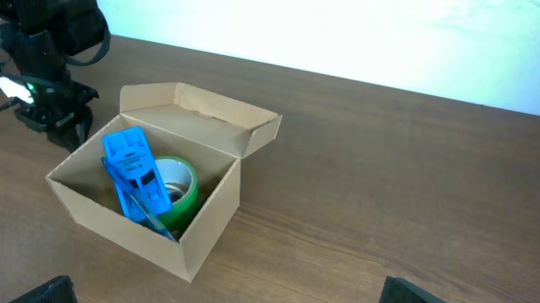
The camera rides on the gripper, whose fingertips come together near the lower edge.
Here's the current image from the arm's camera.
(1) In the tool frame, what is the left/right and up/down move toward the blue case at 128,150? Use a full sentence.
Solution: The alignment correction needed for the blue case at 128,150 in the end effector's frame is 13.2 cm to the left and 6.7 cm down.
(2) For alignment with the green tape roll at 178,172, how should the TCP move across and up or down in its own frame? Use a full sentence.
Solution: The sideways and vertical offset from the gripper's axis to the green tape roll at 178,172 is 7.4 cm to the left and 10.4 cm down.
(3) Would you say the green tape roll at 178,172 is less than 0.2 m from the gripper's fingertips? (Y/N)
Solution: N
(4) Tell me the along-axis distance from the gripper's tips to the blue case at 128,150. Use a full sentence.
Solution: The approach-axis offset between the TCP and the blue case at 128,150 is 30.6 cm.
